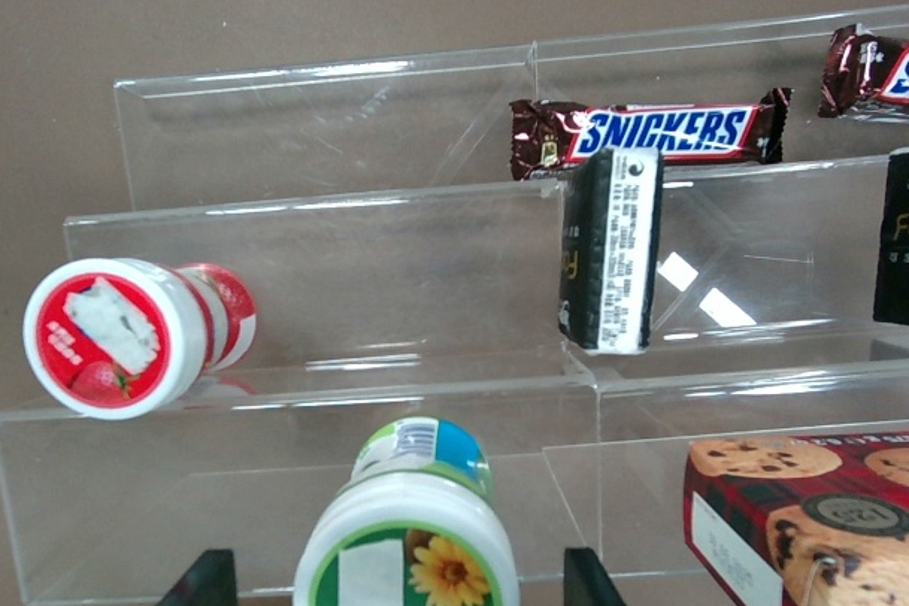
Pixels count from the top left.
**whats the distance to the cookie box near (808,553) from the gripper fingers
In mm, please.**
Around 102 millimeters

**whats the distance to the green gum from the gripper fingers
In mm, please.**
Around 22 millimeters

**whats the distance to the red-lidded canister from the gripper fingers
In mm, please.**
Around 115 millimeters

